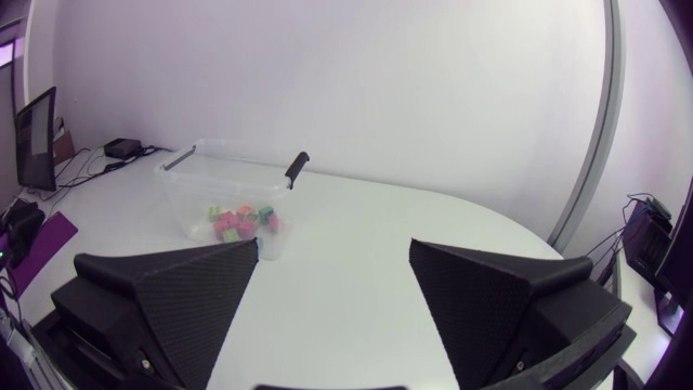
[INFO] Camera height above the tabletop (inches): 14.2
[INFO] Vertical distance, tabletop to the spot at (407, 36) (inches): 17.6
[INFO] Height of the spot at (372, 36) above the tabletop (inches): 17.1
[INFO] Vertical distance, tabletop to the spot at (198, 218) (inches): 2.9
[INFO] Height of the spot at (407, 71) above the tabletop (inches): 13.7
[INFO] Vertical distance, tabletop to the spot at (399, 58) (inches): 15.1
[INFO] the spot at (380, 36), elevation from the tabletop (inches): 17.2
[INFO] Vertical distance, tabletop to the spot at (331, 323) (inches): 0.0
